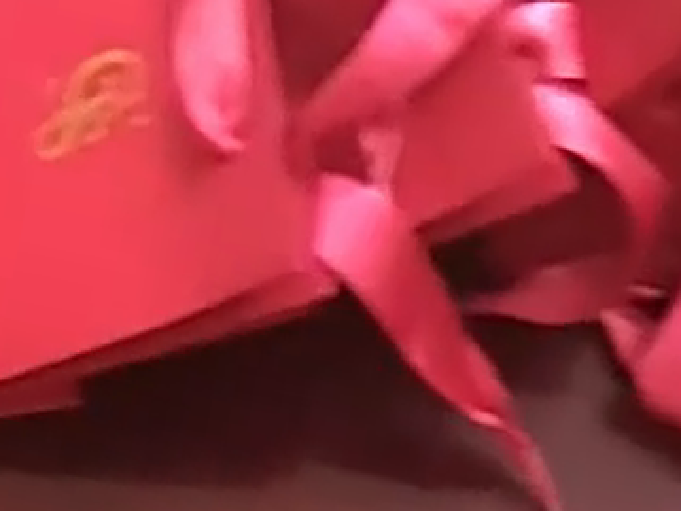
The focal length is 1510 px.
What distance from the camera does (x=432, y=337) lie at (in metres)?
0.36

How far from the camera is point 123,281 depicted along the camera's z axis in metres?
0.35

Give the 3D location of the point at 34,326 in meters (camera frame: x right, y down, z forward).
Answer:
(-0.072, 0.017, 0.356)

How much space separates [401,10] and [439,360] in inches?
3.29

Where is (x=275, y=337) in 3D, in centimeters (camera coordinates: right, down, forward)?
(-1.8, 2.2, 41.3)

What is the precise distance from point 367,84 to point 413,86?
11 mm

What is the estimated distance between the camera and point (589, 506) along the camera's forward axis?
390 mm

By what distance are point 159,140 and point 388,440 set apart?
0.10 metres

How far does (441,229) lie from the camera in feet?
1.16

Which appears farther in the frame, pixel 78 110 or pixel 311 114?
pixel 78 110

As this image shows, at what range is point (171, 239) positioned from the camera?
35.2 cm

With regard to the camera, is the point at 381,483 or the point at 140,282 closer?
the point at 140,282

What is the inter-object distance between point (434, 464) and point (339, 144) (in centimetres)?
9.5

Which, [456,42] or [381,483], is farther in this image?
[381,483]

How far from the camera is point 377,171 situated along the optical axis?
1.162 ft

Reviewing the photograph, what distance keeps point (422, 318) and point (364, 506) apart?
64 mm

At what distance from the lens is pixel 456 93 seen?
0.35 metres

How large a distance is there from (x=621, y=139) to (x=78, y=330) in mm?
137

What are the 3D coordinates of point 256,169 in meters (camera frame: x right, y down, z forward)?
(-0.019, -0.020, 0.345)

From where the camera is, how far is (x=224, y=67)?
355mm

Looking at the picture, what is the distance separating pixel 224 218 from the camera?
346 millimetres
